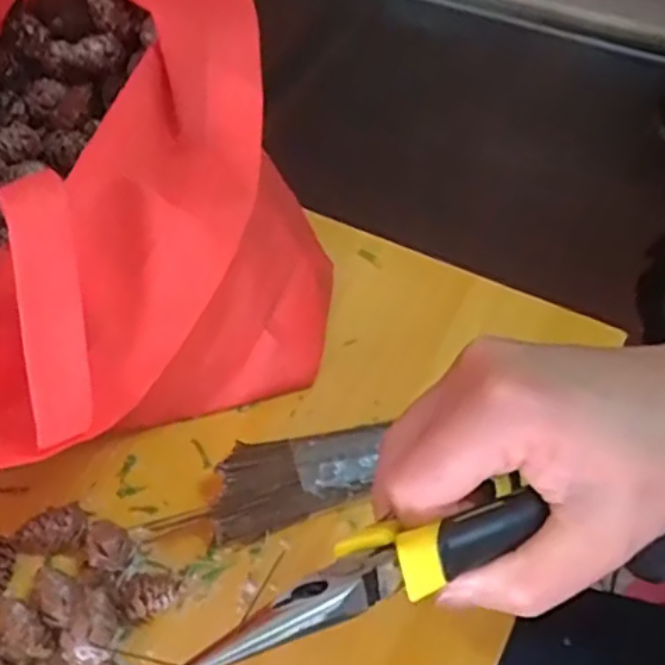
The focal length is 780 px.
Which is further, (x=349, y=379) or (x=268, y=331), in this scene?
(x=349, y=379)

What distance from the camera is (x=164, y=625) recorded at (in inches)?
14.32

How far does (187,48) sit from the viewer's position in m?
0.396

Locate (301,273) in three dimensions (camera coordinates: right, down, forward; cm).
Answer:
(-1.8, -3.3, 43.9)

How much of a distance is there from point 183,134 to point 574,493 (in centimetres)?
25.5

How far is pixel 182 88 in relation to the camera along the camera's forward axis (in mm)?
390

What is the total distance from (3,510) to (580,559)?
0.963ft

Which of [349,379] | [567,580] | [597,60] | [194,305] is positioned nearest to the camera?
[567,580]

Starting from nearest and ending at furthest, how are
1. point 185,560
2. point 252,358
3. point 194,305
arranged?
point 194,305 → point 185,560 → point 252,358

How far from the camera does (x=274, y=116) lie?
2.874ft

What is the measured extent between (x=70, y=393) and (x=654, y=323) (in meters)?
0.621

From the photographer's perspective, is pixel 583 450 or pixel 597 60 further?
pixel 597 60

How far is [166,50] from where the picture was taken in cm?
39.6

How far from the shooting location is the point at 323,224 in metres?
0.534

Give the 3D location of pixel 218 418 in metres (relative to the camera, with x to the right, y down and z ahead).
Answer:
(-0.065, 0.049, 0.436)

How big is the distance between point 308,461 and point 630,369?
0.189 metres

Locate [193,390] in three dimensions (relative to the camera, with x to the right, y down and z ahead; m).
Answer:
(-0.075, 0.031, 0.416)

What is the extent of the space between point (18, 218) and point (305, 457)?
0.643 ft

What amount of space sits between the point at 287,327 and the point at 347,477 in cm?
8.9

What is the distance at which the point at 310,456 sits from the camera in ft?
1.312

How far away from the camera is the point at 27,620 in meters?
0.341

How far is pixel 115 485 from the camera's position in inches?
15.99

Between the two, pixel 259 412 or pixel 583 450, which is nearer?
pixel 583 450
